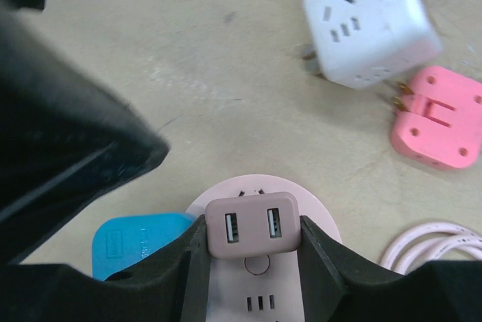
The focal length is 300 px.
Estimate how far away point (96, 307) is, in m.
0.046
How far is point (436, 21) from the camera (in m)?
0.228
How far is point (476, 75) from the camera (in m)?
0.224
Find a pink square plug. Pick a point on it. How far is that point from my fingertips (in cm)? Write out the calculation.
Where the fingertips would meet: pixel (256, 221), depth ~ 14.8 cm
Pink square plug: pixel (445, 102), depth ~ 20.2 cm
Forward = object depth - fingertip depth = 20.2 - 14.8 = 5.4 cm
Right of the fingertips ~ 12.9 cm
Down from the fingertips ~ -7.1 cm
Total distance = sqrt(forward**2 + right**2 + down**2) = sqrt(5.4**2 + 12.9**2 + (-7.1)**2) = 15.7 cm
